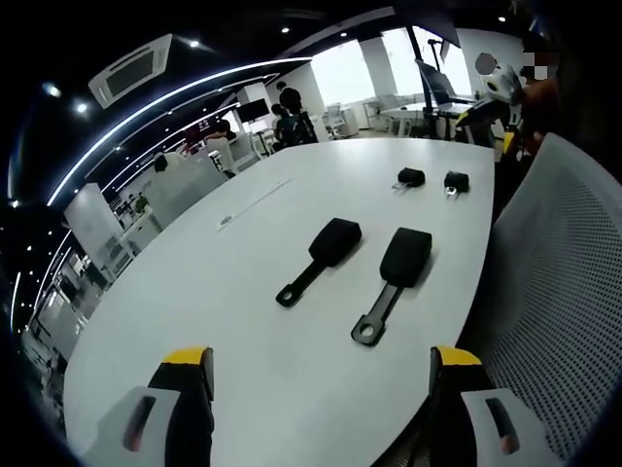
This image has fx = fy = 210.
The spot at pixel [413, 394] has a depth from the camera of 139mm.
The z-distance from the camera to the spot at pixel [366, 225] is 342mm.
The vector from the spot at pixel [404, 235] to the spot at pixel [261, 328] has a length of 221mm.
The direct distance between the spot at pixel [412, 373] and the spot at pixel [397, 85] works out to 4610mm.
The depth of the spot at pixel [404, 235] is 249mm.
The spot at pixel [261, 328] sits 248mm from the camera.
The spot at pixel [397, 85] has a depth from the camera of 2959mm.
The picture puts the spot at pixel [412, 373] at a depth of 155mm.
